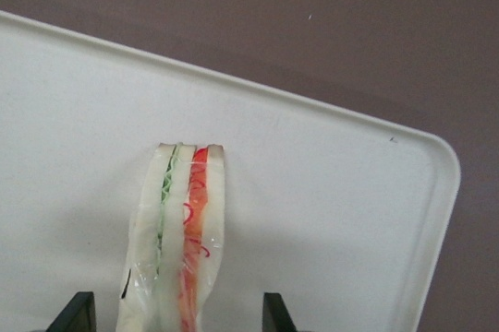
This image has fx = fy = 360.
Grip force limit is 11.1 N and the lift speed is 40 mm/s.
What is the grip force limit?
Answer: The grip force limit is 11.1 N.
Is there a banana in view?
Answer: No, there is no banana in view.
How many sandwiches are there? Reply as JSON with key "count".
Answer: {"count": 1}
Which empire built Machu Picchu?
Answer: Machu Picchu was built by the Inca Empire.
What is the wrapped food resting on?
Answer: A white tray.
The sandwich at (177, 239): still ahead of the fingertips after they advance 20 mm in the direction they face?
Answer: Yes
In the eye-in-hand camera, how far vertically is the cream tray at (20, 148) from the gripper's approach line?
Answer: Up 66 mm
